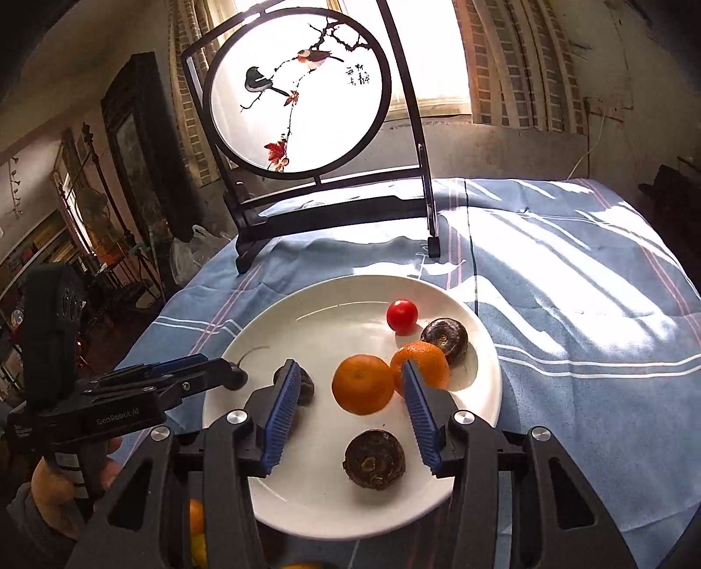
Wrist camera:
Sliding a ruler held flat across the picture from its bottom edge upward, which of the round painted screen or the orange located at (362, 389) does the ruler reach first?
the orange

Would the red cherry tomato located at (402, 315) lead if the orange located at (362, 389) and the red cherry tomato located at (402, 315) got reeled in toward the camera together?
no

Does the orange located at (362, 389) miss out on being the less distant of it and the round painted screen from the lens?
no

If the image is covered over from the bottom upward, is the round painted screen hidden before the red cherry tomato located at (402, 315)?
no

